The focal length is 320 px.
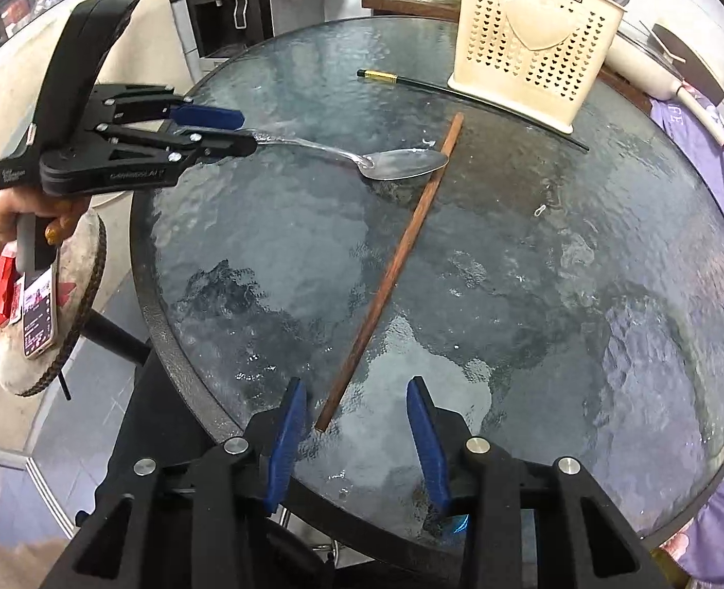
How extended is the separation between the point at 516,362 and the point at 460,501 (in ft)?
0.303

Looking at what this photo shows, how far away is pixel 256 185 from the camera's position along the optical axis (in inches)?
7.40

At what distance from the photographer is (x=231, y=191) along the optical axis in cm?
18.6

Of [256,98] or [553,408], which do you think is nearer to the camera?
[553,408]

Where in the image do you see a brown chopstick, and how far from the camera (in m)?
[391,275], 0.156 m

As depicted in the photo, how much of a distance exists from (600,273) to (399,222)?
0.135 m

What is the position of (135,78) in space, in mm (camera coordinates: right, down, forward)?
(-655, -644, 581)

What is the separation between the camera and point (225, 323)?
14.3cm

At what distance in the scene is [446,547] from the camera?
0.317 ft

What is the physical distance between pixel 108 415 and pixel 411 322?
1.065m

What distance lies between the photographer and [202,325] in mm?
143

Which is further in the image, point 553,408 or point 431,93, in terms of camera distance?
point 431,93

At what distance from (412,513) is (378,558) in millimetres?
25

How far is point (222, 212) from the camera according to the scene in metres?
0.177

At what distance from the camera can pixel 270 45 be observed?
335 mm

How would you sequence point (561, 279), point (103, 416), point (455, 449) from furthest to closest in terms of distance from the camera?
point (103, 416) → point (561, 279) → point (455, 449)

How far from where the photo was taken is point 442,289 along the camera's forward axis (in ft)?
0.501

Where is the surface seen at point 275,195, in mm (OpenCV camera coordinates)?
(-53, -61, 183)
